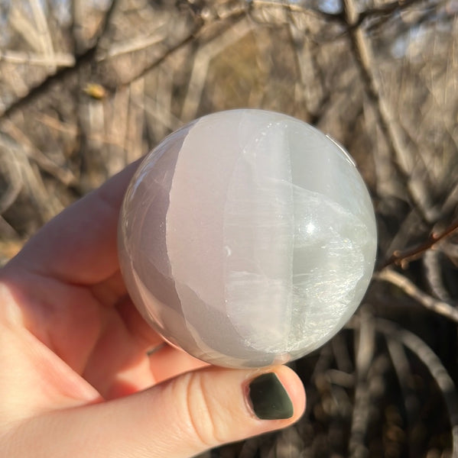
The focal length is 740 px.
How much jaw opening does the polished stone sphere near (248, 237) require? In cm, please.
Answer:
6.4 centimeters
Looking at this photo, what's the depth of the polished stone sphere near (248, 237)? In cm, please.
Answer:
17.6 centimeters
